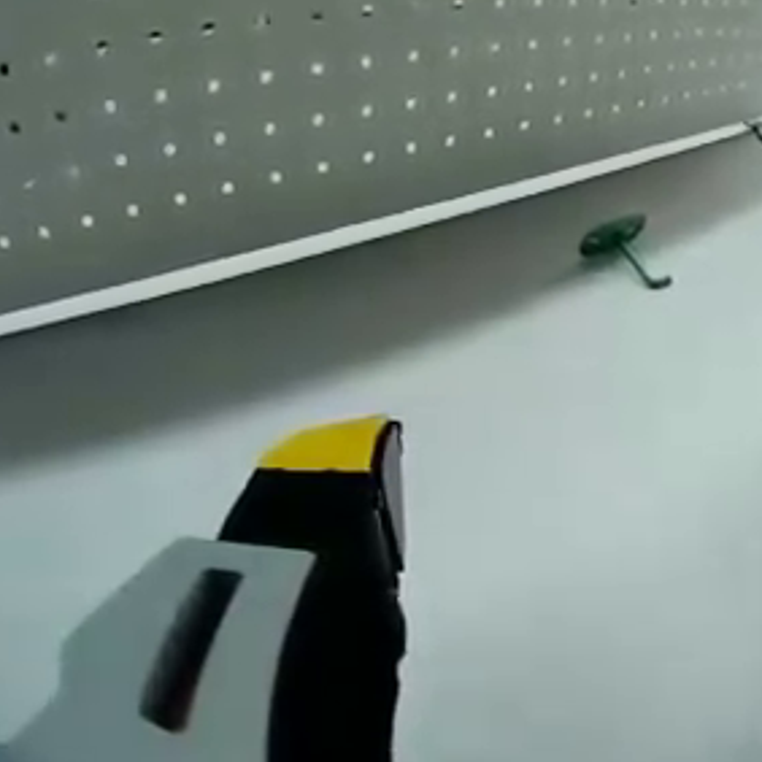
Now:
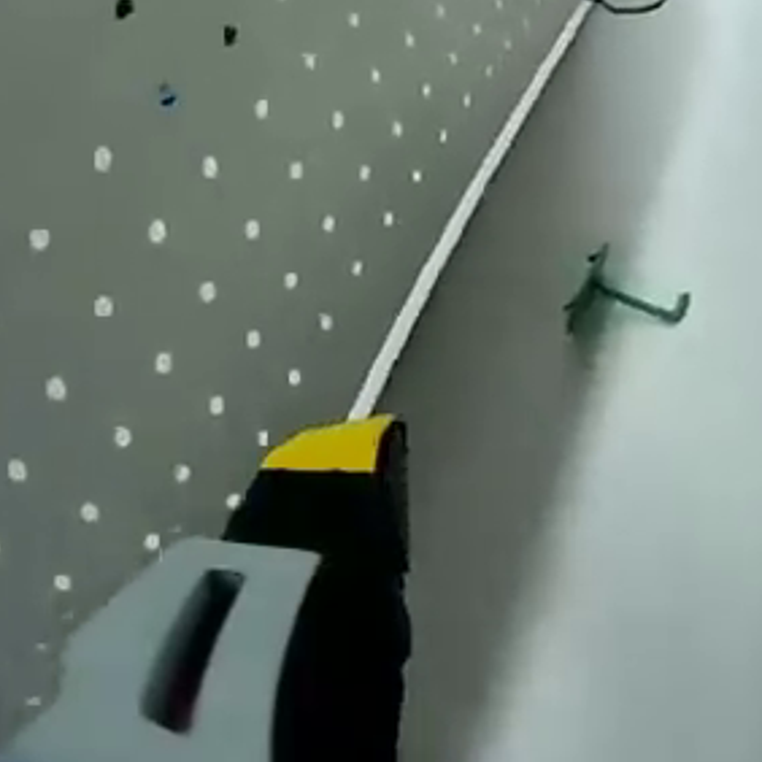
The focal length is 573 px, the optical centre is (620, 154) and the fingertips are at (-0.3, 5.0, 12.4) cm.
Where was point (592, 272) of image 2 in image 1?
[620, 235]
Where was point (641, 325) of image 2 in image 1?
[629, 279]
